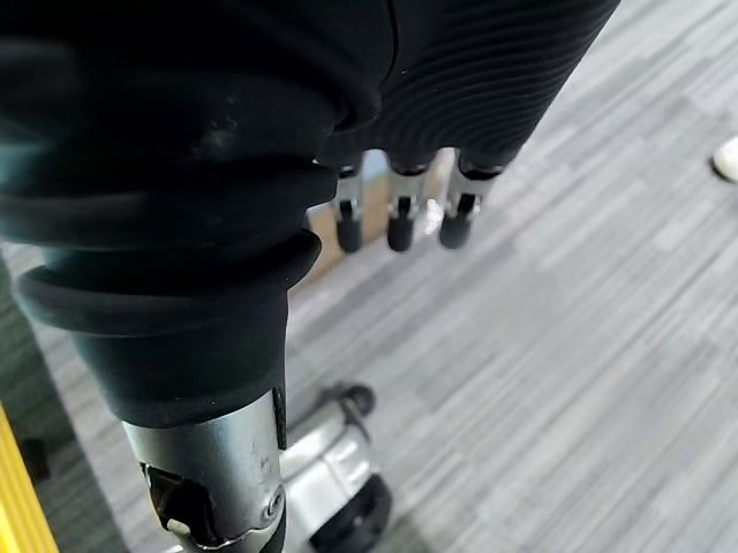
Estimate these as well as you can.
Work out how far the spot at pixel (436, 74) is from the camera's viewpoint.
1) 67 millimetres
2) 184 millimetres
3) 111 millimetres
1
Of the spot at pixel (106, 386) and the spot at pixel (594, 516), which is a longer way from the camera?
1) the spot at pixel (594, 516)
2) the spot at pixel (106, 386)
1
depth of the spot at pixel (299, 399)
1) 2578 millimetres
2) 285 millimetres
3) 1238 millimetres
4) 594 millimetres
4
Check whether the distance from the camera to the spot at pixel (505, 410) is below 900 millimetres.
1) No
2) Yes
2
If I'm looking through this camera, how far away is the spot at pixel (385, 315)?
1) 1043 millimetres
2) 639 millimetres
2
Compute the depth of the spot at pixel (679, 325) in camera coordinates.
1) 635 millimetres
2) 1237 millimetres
1
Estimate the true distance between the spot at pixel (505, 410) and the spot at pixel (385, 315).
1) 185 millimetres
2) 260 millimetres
2
